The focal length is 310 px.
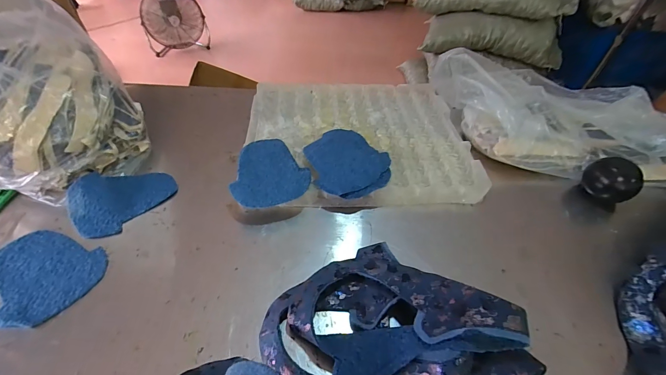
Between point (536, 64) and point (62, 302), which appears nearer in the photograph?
point (62, 302)

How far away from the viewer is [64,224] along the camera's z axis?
0.490 m

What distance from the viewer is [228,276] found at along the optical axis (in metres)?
0.442

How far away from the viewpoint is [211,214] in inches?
20.48

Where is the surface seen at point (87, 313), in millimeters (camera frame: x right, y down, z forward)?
(-318, 163, 401)

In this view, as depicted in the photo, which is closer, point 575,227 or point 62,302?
point 62,302

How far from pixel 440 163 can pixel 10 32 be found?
75.0 cm

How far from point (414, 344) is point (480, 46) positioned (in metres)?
2.543

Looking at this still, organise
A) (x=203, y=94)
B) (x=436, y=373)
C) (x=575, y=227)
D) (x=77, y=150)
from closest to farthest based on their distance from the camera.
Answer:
(x=436, y=373) < (x=77, y=150) < (x=575, y=227) < (x=203, y=94)

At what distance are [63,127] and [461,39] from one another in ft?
8.246

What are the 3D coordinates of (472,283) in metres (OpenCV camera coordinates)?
(0.202, 0.139, 0.449)

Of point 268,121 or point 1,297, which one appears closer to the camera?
point 1,297

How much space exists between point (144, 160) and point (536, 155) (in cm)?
77.7

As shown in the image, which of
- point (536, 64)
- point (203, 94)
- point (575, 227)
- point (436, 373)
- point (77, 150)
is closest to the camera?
point (436, 373)

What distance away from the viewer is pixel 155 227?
0.498 metres

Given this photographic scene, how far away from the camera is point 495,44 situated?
2.300 meters

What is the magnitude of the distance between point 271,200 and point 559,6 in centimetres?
253.4

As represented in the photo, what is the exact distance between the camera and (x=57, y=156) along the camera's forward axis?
499 millimetres

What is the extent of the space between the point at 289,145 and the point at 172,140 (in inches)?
10.54

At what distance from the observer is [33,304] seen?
40.2 centimetres

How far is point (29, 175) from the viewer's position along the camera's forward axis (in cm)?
49.4

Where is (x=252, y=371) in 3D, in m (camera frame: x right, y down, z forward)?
(-0.042, 0.097, 0.163)

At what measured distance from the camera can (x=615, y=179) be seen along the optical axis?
1.819 feet
